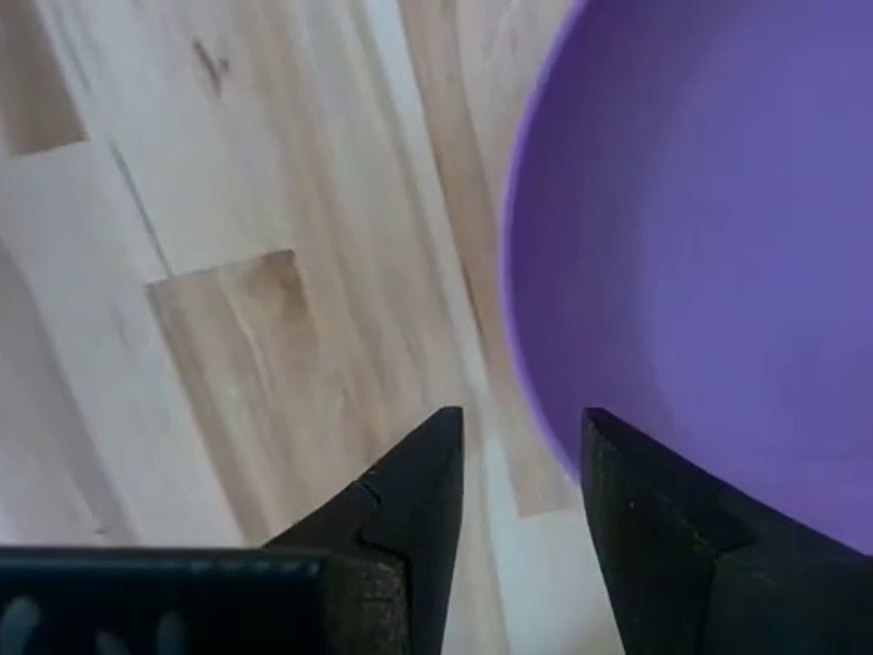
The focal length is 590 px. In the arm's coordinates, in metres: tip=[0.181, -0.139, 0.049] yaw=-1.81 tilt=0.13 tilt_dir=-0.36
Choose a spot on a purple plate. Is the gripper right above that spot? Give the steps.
Purple plate: pixel (777, 257)
Where the gripper would land: (514, 372)
Error right in the picture ≈ 0.078 m
Error up in the picture ≈ 0.026 m
Picture right, in the arm's axes = (cos(yaw), sin(yaw)) = (cos(-1.81), sin(-1.81)) = (-0.237, -0.972)
Picture up, in the arm's axes = (-sin(yaw), cos(yaw)) = (0.972, -0.237)
Move = error right * picture right + error up * picture up = 0.078 * (-0.237, -0.972) + 0.026 * (0.972, -0.237) = (0.007, -0.082) m
New position = tip + move = (0.181, -0.139) + (0.007, -0.082) = (0.188, -0.221) m
Length of the move = sqrt(0.007^2 + (-0.082)^2) = 0.082 m
Lined up (within 0.02 m)? 0.082 >= 0.02, so no
